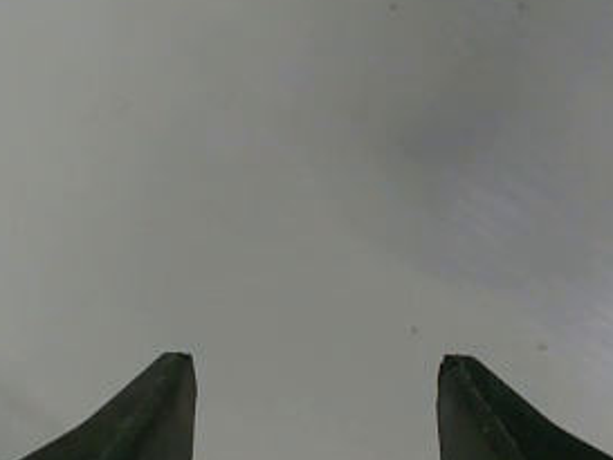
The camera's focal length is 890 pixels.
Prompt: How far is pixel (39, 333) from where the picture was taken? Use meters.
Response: Roughly 0.360 meters.

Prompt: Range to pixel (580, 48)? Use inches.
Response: About 9.1 inches from the camera.

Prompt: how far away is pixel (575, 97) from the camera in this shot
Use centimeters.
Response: It's 23.7 centimeters away.

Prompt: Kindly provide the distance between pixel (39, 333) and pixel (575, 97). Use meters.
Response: About 0.232 meters.

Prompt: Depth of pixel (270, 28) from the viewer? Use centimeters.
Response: Depth: 26.6 centimeters.

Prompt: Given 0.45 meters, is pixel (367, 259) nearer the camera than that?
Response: Yes.

